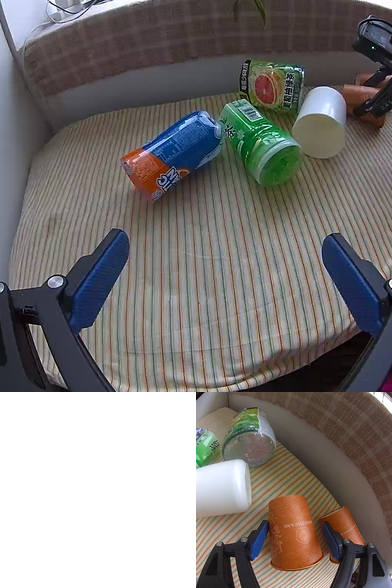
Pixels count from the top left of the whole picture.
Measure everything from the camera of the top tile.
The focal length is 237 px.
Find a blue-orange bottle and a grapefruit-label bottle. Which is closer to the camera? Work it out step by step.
Blue-orange bottle: pixel (172, 154), depth ≈ 26.2 cm
Grapefruit-label bottle: pixel (274, 85), depth ≈ 33.6 cm
Depths: 26.2 < 33.6
Answer: blue-orange bottle
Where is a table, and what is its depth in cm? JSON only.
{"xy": [222, 269], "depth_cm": 22.8}
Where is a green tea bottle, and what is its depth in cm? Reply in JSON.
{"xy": [260, 143], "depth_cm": 26.1}
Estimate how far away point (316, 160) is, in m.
0.319
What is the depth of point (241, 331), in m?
0.184
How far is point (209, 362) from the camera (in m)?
0.166
